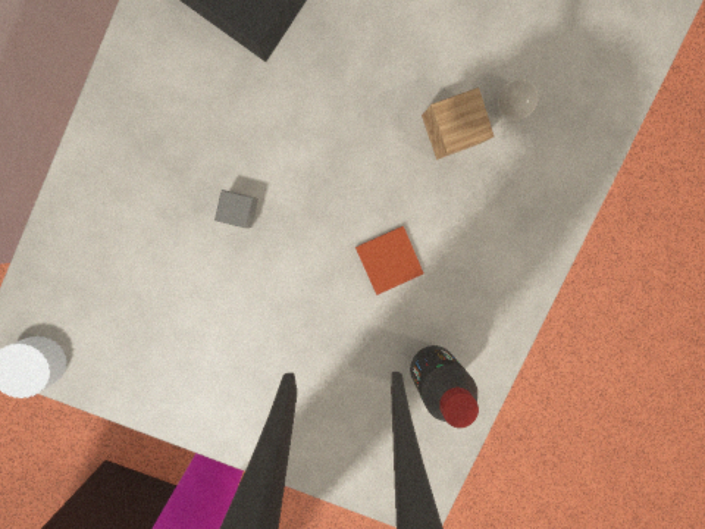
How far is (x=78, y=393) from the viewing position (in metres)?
0.449

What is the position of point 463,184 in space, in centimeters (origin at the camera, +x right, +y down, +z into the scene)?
(11.3, -8.1, 44.2)

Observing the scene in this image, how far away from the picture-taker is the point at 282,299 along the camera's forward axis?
1.467 feet

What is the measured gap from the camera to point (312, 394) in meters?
0.459

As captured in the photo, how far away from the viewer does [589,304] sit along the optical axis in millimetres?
1367

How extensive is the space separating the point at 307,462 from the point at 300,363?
10.7 centimetres

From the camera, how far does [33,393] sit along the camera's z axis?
1.380 ft

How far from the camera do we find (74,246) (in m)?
0.434

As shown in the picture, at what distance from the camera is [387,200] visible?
1.445ft

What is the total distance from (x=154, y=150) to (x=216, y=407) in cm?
25.9

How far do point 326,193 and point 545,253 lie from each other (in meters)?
0.236

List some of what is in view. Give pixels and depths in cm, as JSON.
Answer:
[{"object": "tile", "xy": [389, 260], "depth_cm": 43.9}, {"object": "bottle", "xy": [445, 387], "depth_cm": 37.5}, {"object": "cap", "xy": [28, 366], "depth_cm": 41.8}, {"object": "cube", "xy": [235, 209], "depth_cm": 40.7}]

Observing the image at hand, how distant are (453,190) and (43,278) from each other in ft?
1.327

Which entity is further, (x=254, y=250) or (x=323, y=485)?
(x=323, y=485)

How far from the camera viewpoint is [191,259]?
1.441 ft

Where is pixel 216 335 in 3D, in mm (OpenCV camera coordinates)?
(-134, 71, 448)

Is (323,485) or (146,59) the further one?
(323,485)
